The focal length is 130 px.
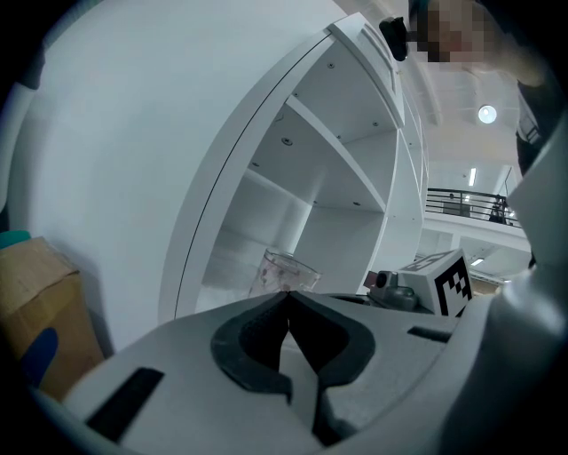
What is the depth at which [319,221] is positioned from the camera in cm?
37.4

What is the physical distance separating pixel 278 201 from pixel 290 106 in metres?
0.291

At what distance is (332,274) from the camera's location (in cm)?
28.4

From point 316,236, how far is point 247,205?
0.673ft

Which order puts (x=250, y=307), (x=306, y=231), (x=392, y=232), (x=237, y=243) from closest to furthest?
(x=250, y=307), (x=237, y=243), (x=306, y=231), (x=392, y=232)

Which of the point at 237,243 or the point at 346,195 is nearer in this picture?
the point at 346,195

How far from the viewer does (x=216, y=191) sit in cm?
8.7

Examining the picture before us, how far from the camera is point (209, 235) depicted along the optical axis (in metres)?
0.091

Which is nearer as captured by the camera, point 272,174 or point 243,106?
point 243,106

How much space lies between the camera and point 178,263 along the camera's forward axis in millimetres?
81

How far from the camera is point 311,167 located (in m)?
0.198

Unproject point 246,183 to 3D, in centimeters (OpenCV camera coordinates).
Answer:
(-10.1, -11.4, 33.2)

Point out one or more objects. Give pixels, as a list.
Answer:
- cup [287, 271]

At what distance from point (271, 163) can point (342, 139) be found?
0.308 m

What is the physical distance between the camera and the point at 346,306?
73mm

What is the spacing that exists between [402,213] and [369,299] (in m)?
0.831

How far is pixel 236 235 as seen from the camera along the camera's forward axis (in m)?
0.328

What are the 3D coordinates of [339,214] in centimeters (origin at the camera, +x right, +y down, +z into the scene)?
(13.7, -3.2, 32.4)
